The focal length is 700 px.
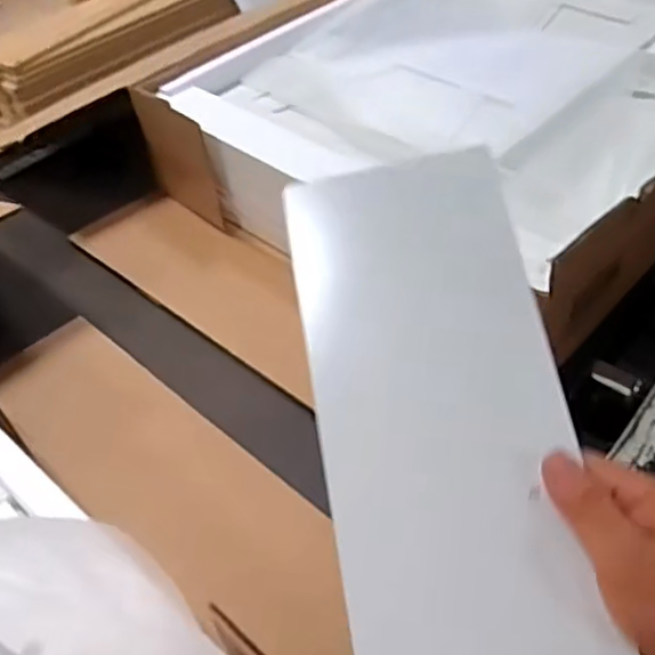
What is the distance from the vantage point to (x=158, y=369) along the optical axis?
32.18 inches

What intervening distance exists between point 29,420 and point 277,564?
0.316 meters

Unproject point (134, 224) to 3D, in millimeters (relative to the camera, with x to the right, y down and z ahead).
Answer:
(-260, -137, 989)

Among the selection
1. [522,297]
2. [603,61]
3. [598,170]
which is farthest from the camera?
[603,61]

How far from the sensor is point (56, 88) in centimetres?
217.6

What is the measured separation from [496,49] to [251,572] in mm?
926

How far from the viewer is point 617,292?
79.9 centimetres

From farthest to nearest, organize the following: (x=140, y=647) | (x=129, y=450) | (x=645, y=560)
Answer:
(x=129, y=450) > (x=140, y=647) > (x=645, y=560)

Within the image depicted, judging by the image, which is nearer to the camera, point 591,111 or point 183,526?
point 183,526

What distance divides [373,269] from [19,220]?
731 mm

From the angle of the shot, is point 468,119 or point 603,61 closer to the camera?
point 468,119

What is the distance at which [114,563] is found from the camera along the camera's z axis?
51.1cm

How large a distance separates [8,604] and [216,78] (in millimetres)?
745

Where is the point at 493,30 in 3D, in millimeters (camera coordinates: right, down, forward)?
(268, -473, 1159)

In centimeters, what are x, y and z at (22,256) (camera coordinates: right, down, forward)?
(-38.4, -8.7, 92.9)

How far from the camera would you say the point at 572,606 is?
0.302 meters

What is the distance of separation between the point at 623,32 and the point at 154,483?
1.015 meters

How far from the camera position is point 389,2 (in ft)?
3.832

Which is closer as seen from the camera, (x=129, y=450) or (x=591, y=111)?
(x=129, y=450)

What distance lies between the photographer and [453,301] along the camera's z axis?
1.250 feet

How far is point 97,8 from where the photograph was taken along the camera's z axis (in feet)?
8.067

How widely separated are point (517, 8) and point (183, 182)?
0.643 metres

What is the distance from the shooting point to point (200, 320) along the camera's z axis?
2.850 ft
